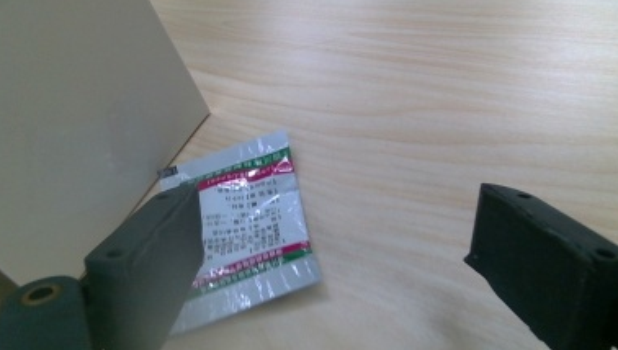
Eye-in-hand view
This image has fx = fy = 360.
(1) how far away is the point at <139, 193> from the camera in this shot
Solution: 0.181 m
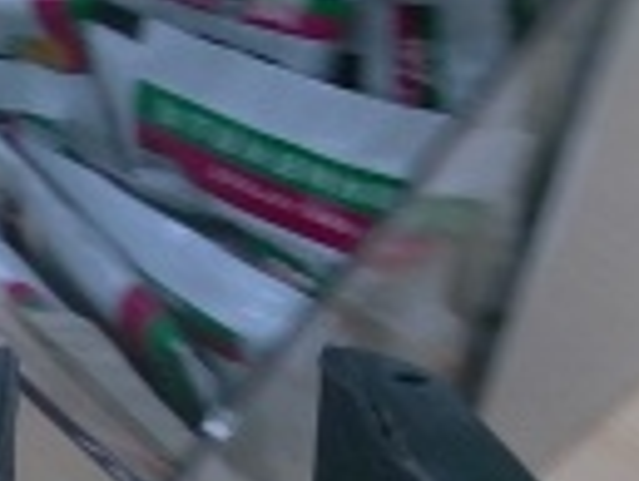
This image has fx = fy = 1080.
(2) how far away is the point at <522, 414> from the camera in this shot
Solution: 0.211 m
